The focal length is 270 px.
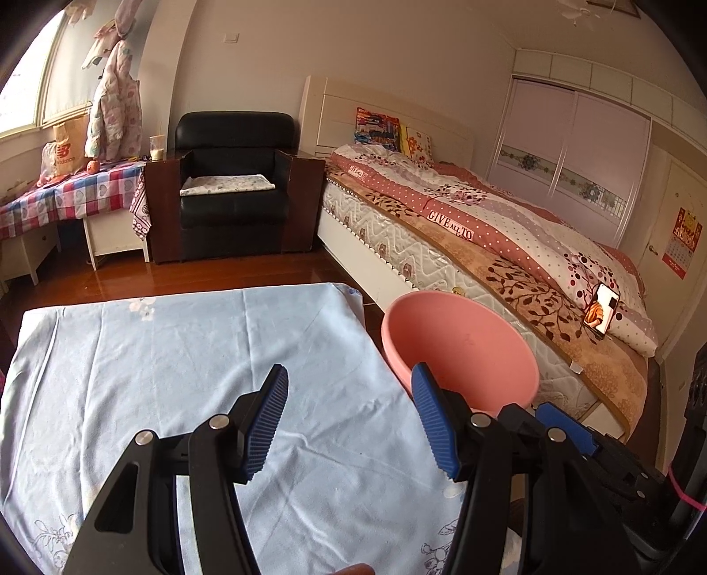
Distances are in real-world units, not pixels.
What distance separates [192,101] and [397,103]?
1.530 metres

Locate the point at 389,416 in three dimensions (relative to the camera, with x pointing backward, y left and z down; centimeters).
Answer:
(-24.8, -3.7, 11.4)

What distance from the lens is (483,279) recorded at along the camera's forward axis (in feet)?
2.071

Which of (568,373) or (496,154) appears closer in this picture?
(568,373)

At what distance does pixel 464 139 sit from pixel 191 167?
2.432m

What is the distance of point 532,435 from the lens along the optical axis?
0.232 feet

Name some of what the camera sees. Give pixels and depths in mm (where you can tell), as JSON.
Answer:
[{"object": "phone", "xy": [602, 310]}, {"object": "light blue cloth", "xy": [177, 376], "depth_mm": 232}, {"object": "bed", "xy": [486, 248], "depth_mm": 690}, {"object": "black armchair", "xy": [234, 195], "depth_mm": 1142}, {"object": "checked-cloth side table", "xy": [66, 199]}]

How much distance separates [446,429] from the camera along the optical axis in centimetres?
7.6

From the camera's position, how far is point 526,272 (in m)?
0.621

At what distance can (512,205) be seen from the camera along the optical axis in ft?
2.472

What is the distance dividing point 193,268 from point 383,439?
131.3 cm

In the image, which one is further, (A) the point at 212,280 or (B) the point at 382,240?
(A) the point at 212,280

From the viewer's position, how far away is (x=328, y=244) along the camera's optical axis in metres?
1.422

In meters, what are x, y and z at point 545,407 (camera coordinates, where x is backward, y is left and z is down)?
(-0.139, -0.130, 0.071)

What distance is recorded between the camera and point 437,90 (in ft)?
6.048

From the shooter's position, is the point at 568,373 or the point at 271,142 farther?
the point at 271,142

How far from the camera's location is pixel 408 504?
17.8 cm

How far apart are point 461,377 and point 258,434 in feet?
1.427
